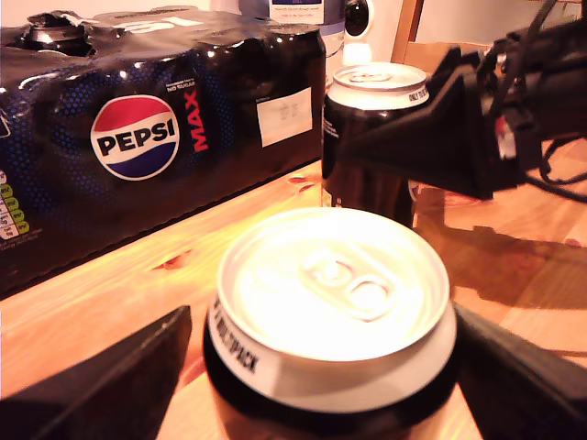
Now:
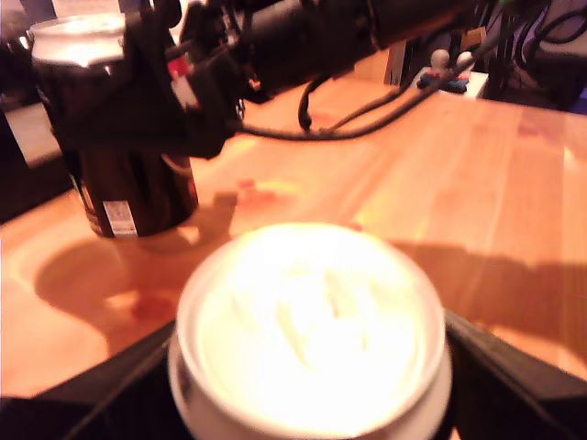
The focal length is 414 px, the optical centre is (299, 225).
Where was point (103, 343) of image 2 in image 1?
hidden
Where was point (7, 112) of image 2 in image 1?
[259, 102]
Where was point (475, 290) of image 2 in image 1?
out of view
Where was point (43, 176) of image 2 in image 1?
[271, 160]
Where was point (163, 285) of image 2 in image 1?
hidden
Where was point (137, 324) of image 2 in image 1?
hidden
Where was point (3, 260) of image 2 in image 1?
[244, 226]
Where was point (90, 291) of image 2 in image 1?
hidden
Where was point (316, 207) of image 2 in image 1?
[525, 215]
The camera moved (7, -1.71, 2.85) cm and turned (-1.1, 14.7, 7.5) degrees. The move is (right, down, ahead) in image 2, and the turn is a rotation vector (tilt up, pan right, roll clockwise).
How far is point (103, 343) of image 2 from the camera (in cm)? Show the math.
Match in image 1: hidden, so can't triangulate
Depth ≈ 21.6 cm
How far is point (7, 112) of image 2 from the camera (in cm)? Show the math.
Match in image 1: (259, 102)
Lens distortion: small
With the camera's turn undone = (259, 102) rotated by (1.1, -14.7, -7.5) degrees = (128, 99)
Shift in x = 128 - 7 = 121 px
Pixels from centre = 128 - 299 = -171 px
Depth = (focal length * move right - pixels from centre * move ahead) / shift = (414 * 7 - (-171) * 2.85) / 121 = (2898 - (-487.35)) / 121 = 3385.35 / 121 = 28.0 cm
